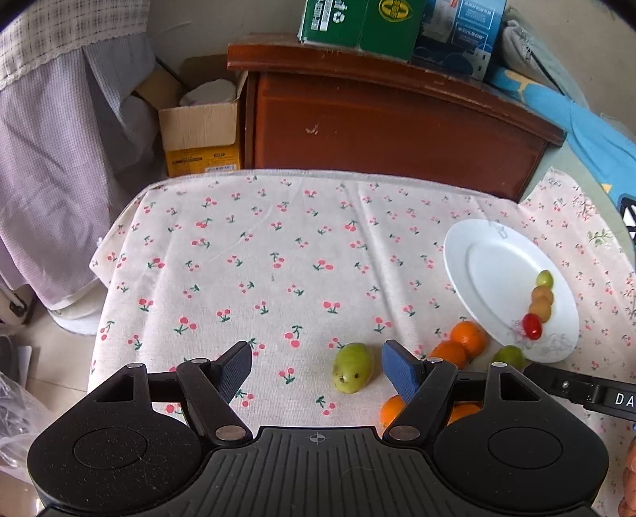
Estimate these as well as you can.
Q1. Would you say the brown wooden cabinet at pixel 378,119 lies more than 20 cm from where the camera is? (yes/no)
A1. Yes.

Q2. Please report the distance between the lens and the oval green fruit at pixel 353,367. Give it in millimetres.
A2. ~184 mm.

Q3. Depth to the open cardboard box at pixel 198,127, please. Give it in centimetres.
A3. ~38.2 cm.

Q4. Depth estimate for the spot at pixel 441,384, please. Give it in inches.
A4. ~3.2 in.

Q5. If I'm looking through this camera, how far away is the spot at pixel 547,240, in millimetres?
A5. ~367 mm.

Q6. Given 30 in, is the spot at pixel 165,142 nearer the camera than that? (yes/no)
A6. Yes.

